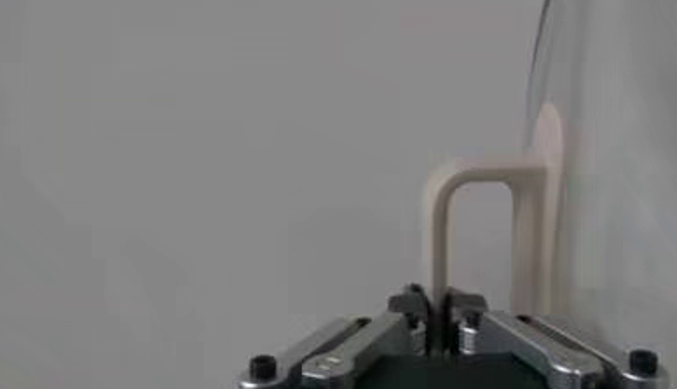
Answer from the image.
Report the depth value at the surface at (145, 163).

around 0.569 metres

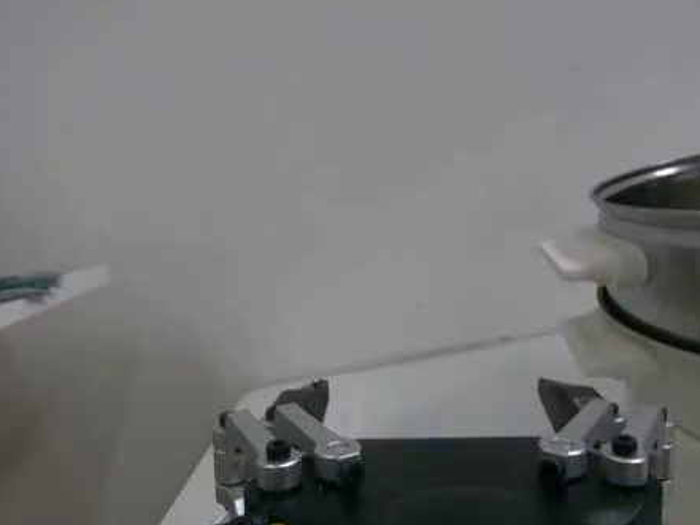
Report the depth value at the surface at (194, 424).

around 0.750 metres

